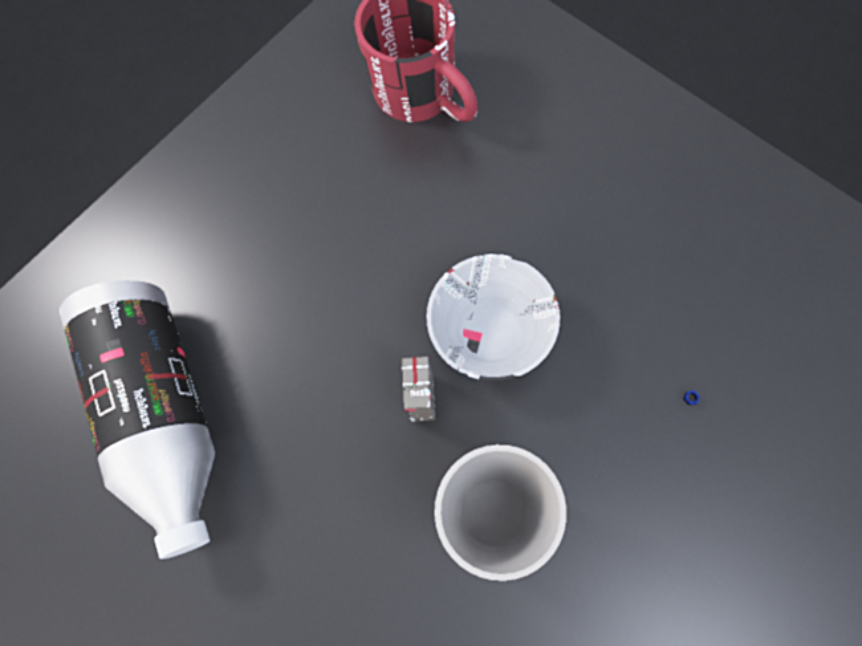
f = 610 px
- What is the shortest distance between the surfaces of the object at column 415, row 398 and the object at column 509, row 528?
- 0.047 m
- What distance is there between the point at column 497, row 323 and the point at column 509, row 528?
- 0.152 m
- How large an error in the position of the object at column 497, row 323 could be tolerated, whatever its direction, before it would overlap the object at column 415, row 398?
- 0.009 m
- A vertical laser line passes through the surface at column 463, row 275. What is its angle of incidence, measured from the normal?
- 61°
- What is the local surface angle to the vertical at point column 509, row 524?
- 90°
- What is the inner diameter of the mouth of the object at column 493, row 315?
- 0.087 m
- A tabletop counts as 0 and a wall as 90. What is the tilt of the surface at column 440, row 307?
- 62°
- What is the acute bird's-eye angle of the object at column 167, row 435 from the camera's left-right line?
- 68°
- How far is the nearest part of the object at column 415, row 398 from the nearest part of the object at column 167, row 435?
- 0.134 m
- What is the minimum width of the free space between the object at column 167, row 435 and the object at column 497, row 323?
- 0.166 m
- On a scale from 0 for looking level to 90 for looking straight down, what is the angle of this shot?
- 72°
